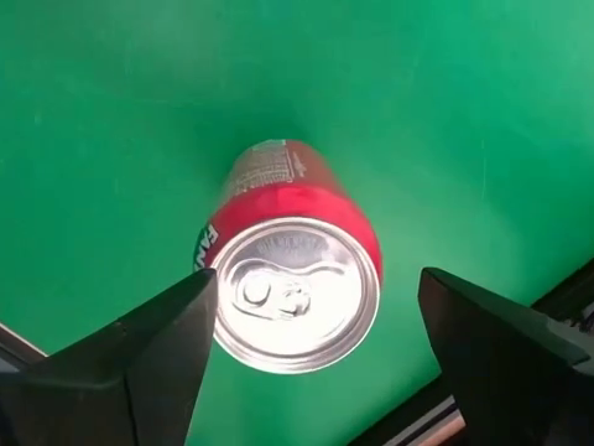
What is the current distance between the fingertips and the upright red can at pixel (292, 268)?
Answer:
1.7 centimetres
